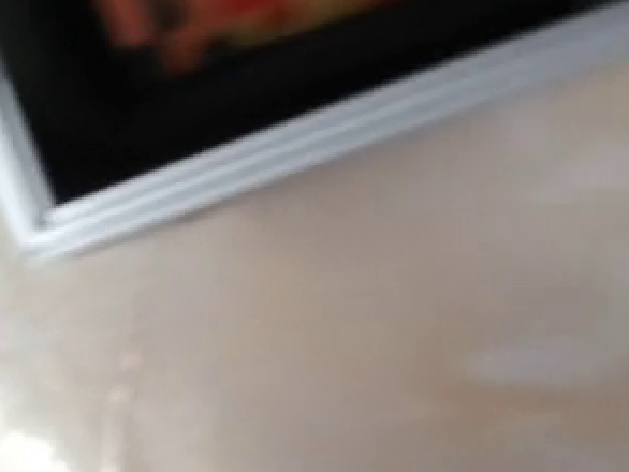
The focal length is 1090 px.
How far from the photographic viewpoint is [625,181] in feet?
0.447

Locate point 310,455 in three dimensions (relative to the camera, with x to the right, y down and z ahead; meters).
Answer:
(-0.001, 0.029, 0.143)

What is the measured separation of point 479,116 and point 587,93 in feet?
0.046

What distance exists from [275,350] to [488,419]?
0.095ft

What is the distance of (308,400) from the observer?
0.142 meters

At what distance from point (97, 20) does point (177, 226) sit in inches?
1.66

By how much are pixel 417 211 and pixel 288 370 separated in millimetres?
27

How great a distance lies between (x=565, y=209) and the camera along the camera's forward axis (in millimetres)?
137

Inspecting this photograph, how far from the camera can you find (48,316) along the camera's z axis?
0.145 m

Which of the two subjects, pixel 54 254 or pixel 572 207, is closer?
pixel 54 254

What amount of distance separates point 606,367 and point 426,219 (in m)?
0.030

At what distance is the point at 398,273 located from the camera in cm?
14.0

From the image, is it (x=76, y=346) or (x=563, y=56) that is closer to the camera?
(x=563, y=56)

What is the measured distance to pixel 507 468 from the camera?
14.0 cm

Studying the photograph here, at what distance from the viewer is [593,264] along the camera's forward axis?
0.451 ft

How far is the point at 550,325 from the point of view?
13.9 cm

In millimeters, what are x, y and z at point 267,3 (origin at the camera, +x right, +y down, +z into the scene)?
(-5, -22, 104)

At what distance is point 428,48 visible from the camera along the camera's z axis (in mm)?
107

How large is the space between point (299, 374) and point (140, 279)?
24mm

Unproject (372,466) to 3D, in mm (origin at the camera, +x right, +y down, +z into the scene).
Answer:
(8, 30, 142)
